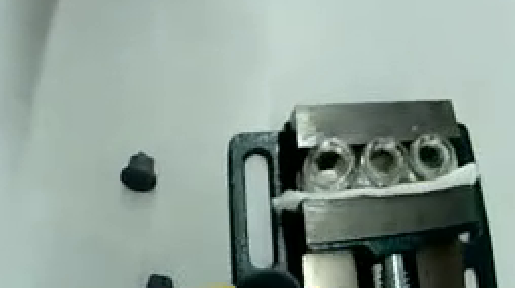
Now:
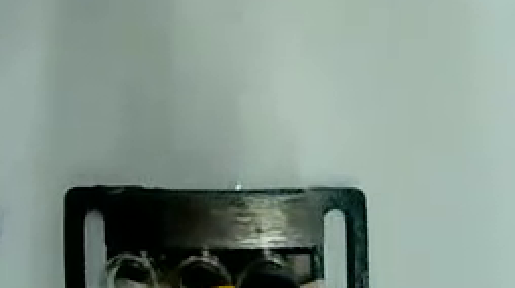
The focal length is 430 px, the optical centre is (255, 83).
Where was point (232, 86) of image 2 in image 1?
[338, 51]
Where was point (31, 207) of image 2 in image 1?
[171, 158]
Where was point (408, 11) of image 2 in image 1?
out of view
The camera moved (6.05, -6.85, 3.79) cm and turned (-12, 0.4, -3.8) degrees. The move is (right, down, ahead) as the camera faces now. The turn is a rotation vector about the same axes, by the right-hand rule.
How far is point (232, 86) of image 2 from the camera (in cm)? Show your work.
Same point in image 1: (338, 51)
Lens distortion: small
Without the rotation = (338, 51) rotated by (12, -0.4, 3.8) degrees = (343, -36)
Disparity in y = -36 − 86 = -122 px
Pixels from centre = -36 − 83 = -119 px
Depth = (focal length × move down − pixels from centre × move ahead) / disparity = (430 × (-6.85) − (-119) × 3.79) / (-122) = (-2945.5 − (-451.01)) / (-122) = -2494.49 / (-122) = 20.4 cm
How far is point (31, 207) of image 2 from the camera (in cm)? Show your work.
Same point in image 1: (171, 158)
Lens distortion: too large to triangulate
Depth by eye ≈ 17.7 cm
